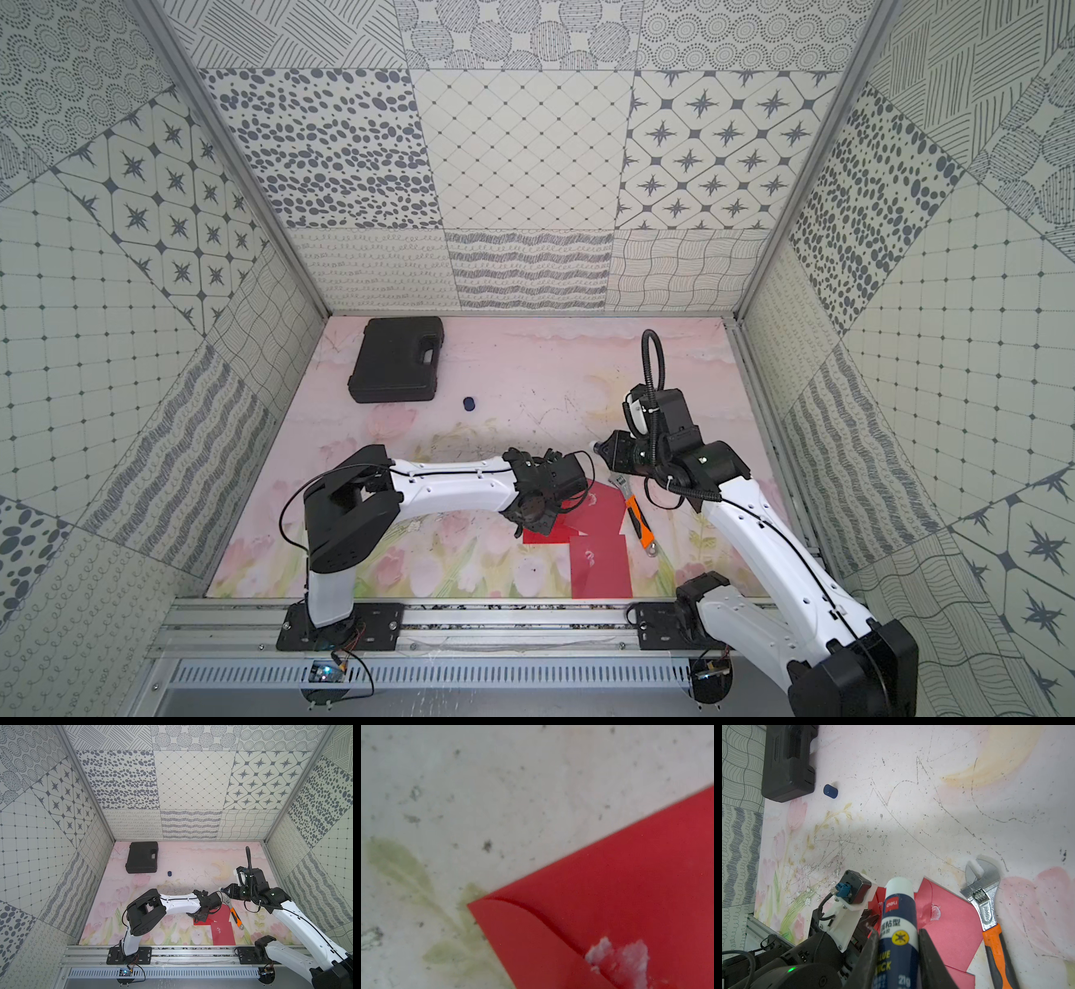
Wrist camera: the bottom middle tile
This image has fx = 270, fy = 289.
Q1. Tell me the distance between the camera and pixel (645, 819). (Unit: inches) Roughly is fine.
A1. 3

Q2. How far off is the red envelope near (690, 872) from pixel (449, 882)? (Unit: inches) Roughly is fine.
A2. 3

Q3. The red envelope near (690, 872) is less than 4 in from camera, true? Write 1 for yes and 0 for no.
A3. 1

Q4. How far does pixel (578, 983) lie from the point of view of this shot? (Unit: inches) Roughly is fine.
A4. 3

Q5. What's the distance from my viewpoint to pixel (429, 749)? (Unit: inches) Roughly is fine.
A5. 3

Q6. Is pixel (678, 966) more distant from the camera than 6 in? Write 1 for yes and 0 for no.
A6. 0

